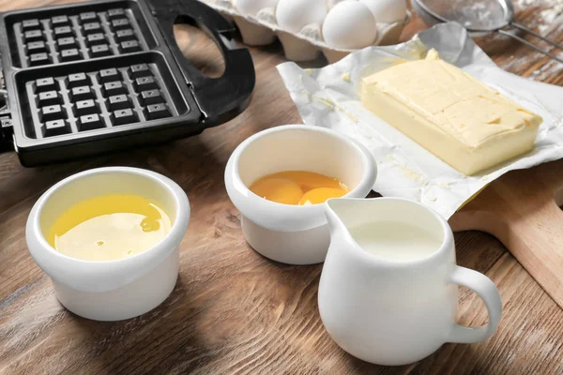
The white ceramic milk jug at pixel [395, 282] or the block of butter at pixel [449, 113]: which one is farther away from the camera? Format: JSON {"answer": "block of butter"}
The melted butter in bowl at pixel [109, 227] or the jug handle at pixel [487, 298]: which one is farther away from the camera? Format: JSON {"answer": "melted butter in bowl"}
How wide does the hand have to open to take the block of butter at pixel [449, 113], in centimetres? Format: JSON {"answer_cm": 5.9}
